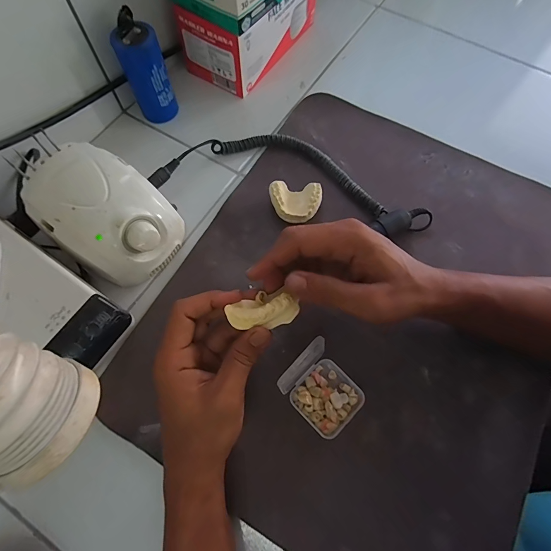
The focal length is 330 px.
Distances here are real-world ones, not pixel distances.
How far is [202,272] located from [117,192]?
0.379ft

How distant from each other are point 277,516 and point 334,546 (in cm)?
5.5

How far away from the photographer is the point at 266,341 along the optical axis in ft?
0.87

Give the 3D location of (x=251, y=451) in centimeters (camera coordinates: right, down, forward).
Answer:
(-2.2, 16.4, 30.5)

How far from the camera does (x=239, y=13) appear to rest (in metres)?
0.36

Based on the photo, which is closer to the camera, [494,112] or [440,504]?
[440,504]

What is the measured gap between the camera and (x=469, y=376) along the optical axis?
329mm

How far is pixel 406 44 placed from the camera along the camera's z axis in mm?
634

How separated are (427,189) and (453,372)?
0.718 ft

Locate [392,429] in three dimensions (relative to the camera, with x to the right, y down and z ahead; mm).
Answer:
(115, 151, 321)

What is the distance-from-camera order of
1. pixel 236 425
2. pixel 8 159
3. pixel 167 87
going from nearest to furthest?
pixel 236 425, pixel 8 159, pixel 167 87

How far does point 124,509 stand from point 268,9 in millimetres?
573

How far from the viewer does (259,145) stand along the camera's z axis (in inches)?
16.76

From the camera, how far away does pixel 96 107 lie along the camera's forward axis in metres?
0.43

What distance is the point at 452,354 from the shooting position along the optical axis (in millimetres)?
335

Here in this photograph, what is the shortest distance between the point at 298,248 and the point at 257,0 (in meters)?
0.31

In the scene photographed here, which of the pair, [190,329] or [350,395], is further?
[350,395]

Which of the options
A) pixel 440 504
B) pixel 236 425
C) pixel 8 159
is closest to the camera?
pixel 236 425

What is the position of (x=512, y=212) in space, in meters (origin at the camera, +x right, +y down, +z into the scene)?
(0.284, -0.075, 0.392)

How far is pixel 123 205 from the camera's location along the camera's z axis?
1.034 feet

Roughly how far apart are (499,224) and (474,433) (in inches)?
9.22

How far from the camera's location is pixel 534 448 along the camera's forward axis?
0.995 ft
